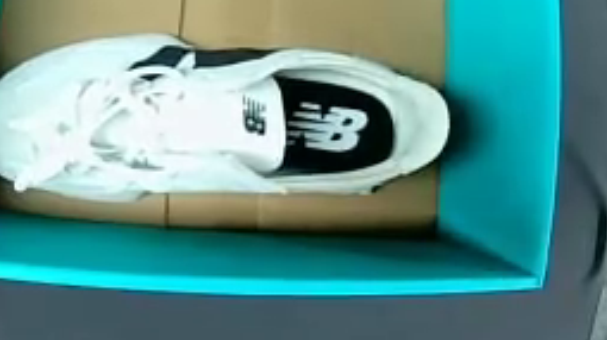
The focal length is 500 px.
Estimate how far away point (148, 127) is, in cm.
26.5
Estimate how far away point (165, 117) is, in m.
0.265
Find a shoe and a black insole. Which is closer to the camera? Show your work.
Shoe: pixel (117, 117), depth ≈ 26.5 cm
Black insole: pixel (339, 127), depth ≈ 31.8 cm
Depths: 26.5 < 31.8
Closer to the camera: shoe
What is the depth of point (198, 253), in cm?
28.2
